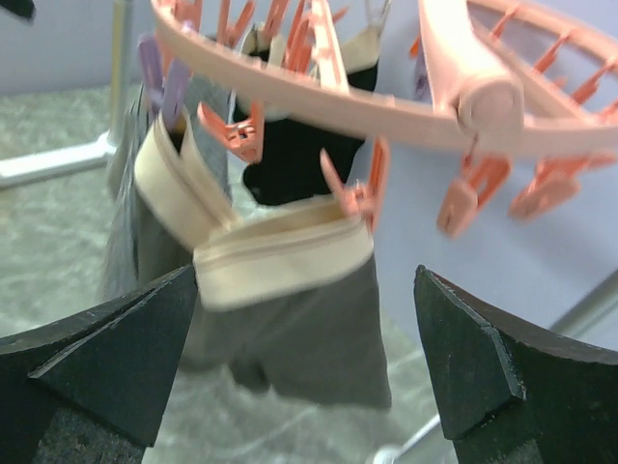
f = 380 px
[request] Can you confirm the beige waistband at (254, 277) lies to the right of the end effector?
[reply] no
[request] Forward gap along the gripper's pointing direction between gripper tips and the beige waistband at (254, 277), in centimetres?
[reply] 4.7
